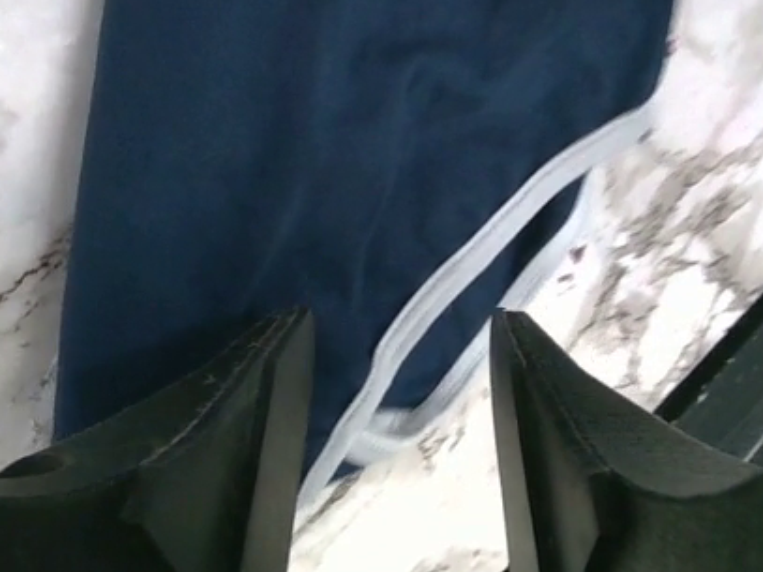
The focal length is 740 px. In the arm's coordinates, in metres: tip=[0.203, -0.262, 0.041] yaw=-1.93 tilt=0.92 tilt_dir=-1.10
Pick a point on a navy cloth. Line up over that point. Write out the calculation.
Navy cloth: pixel (355, 38)
Where the gripper would land: (320, 292)
Offset right in the image ≈ 0.009 m
Offset up in the image ≈ 0.057 m
Image right, in the arm's axes = (cos(yaw), sin(yaw)) = (cos(-1.93), sin(-1.93)) = (-0.352, -0.936)
Image up, in the arm's axes = (-sin(yaw), cos(yaw)) = (0.936, -0.352)
Move = offset right * image right + offset up * image up = 0.009 * (-0.352, -0.936) + 0.057 * (0.936, -0.352) = (0.050, -0.028) m
Goal = tip + move = (0.203, -0.262) + (0.050, -0.028) = (0.253, -0.290) m
Distance to move = sqrt(0.050^2 + (-0.028)^2) = 0.057 m
Lined up before moving (within 0.02 m)? 0.057 >= 0.02, so no
